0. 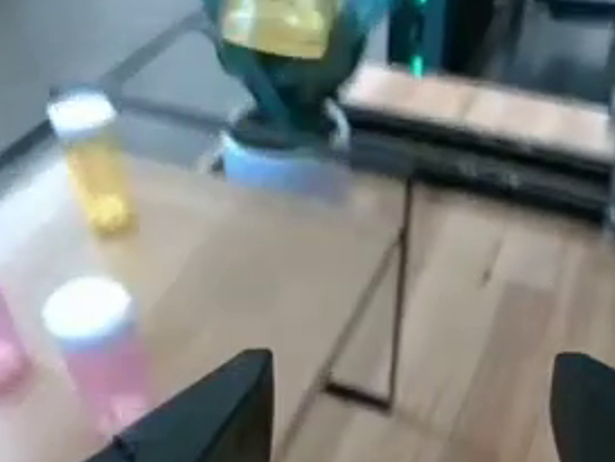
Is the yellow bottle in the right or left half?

left

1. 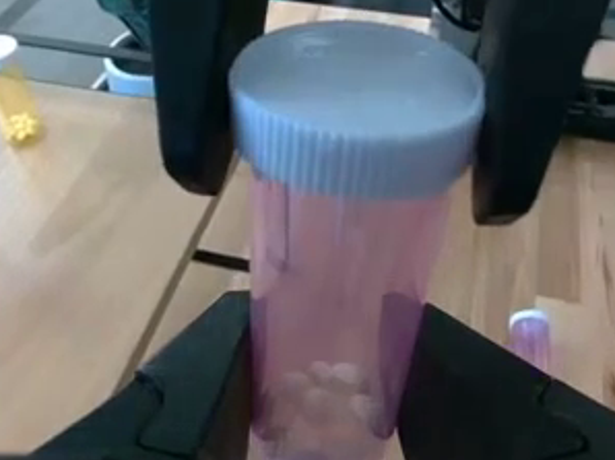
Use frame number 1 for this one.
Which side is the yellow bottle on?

left

